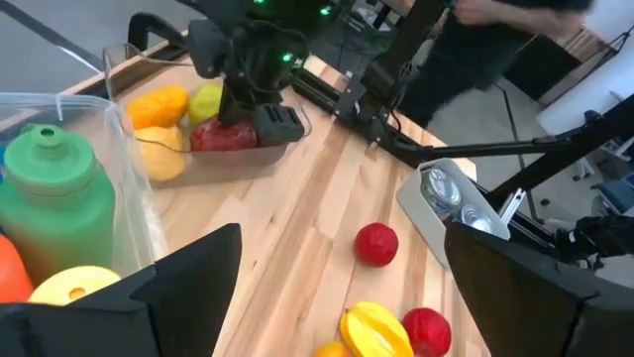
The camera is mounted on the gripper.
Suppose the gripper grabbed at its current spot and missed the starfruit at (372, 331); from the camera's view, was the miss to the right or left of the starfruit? left
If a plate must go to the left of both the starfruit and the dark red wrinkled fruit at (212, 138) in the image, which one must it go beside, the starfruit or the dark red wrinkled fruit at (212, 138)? the dark red wrinkled fruit
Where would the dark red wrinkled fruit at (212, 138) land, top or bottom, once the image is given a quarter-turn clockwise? top
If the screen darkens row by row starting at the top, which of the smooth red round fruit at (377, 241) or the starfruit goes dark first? the smooth red round fruit
